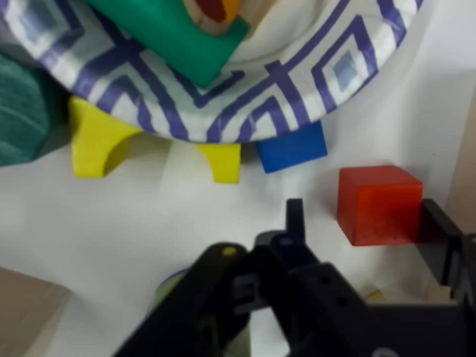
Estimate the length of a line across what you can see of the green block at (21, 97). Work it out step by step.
Actual span ≈ 3.2 cm
Edge pixels: (21, 62), (21, 163)
Span in the image = 163 - 62 = 101 px
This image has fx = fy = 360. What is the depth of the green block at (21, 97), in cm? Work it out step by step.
Depth = focal length * actual span / span in the image = 360 * 3.2 / 101 = 11.4 cm
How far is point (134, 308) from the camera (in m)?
0.189
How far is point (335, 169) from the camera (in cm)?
18.3
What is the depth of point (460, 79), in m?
0.177
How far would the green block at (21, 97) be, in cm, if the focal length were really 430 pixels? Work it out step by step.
Depth = focal length * actual span / span in the image = 430 * 3.2 / 101 = 13.6 cm
